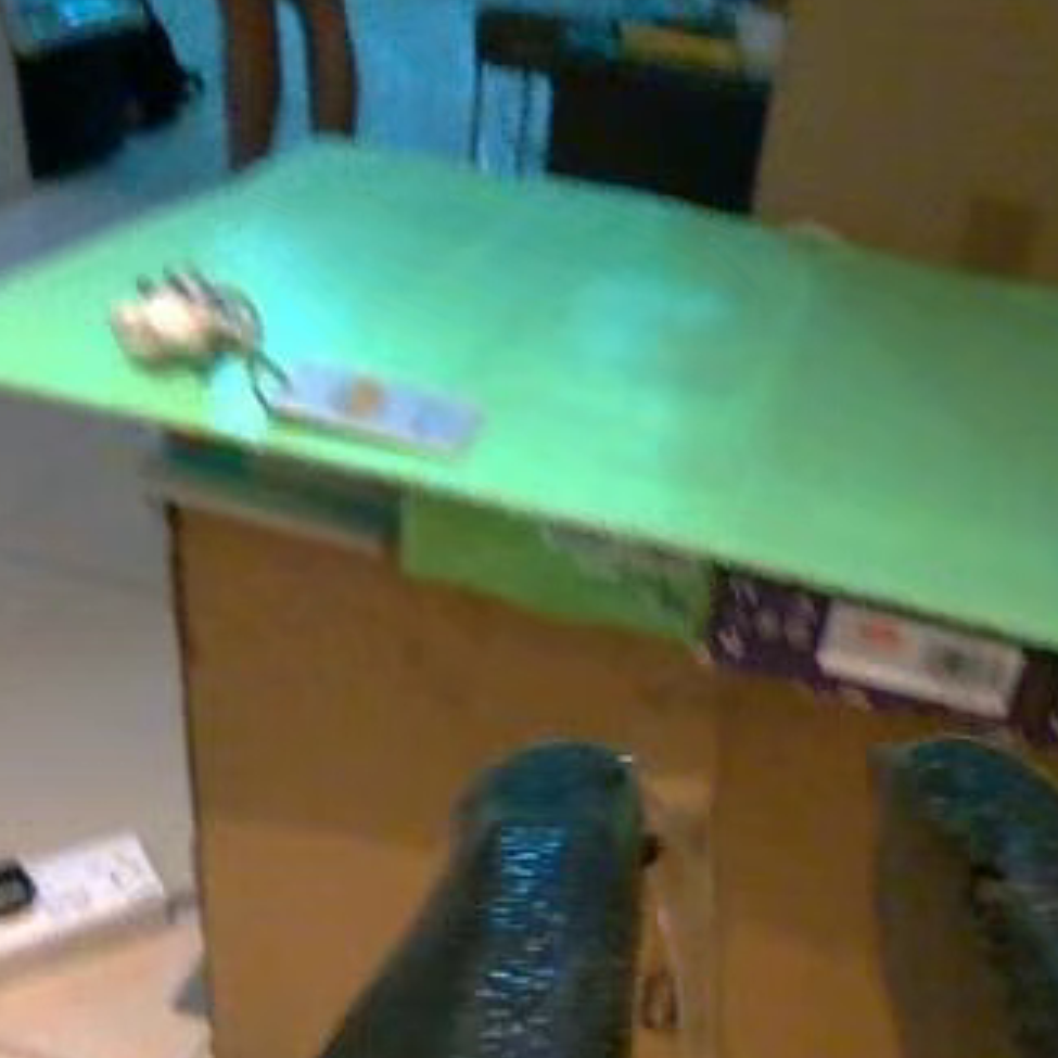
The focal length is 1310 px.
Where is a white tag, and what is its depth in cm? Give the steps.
Location: (877, 649)
Edges: (824, 635), (1016, 685)
Size in the image = sqrt((1016 - 824)^2 + (685 - 635)^2) = 198 px
Actual size: about 7.2 cm
Depth = focal length * actual size / size in the image = 1310 * 7.2 / 198 = 47.6 cm
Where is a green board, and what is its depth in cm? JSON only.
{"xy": [1036, 467], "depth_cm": 59.8}
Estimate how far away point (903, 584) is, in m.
0.483
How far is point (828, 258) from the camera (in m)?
0.832
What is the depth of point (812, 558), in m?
0.488
